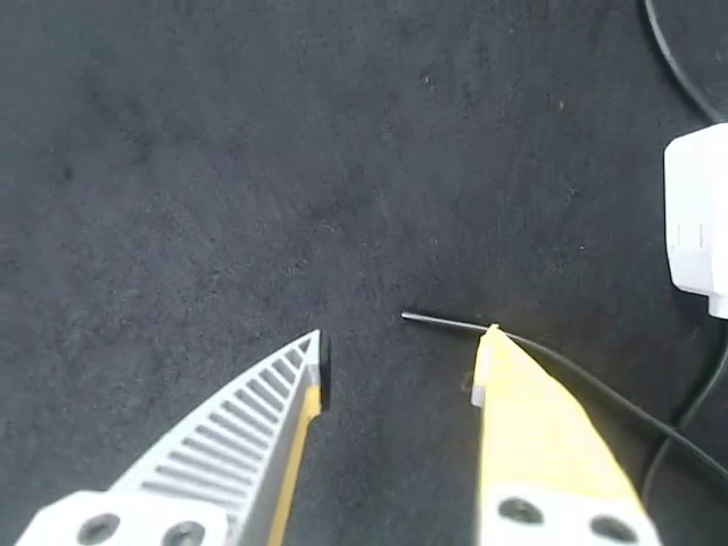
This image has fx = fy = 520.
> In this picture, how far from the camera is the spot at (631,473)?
approximately 0.176 m
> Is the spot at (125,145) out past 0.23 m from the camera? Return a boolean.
false
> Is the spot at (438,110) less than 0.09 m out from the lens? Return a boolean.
false
